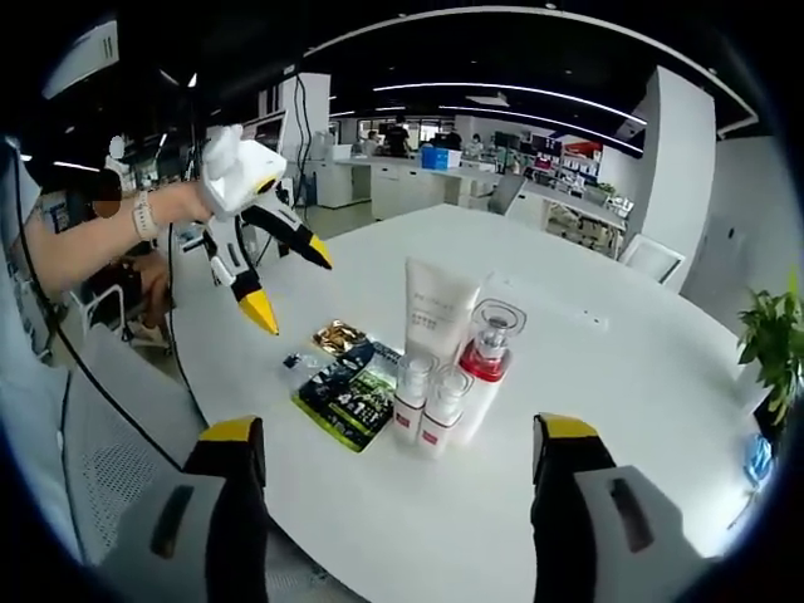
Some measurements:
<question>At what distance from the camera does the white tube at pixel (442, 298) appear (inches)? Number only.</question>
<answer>7.6</answer>
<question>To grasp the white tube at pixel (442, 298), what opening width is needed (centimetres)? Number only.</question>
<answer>4.9</answer>
